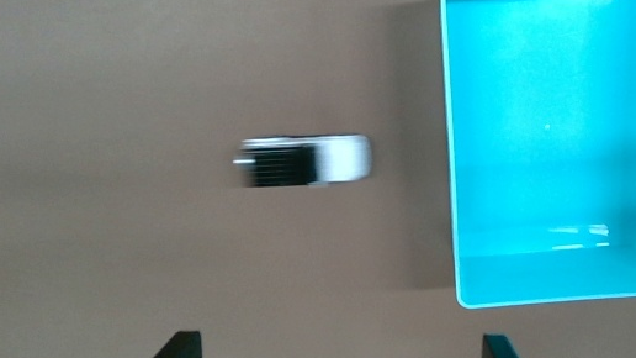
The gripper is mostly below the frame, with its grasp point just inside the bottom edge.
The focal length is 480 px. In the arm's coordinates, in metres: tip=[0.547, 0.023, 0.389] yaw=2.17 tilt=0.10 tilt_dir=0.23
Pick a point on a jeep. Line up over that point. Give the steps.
Jeep: at (307, 161)
Where the gripper would land: (377, 150)
Error right in the image ≈ -0.078 m
Error up in the image ≈ -0.010 m
Image right, in the arm's axes = (cos(yaw), sin(yaw)) = (cos(2.17), sin(2.17)) = (-0.564, 0.826)
Image up, in the arm's axes = (-sin(yaw), cos(yaw)) = (-0.826, -0.564)
Move = error right * image right + error up * image up = -0.078 * (-0.564, 0.826) + (-0.010) * (-0.826, -0.564) = (0.052, -0.059) m
Target = tip + move = (0.547, 0.023) + (0.052, -0.059) = (0.599, -0.036) m
Length of the move = sqrt(0.052^2 + (-0.059)^2) = 0.079 m
Lined up before moving (within 0.02 m)? 0.079 >= 0.02, so no
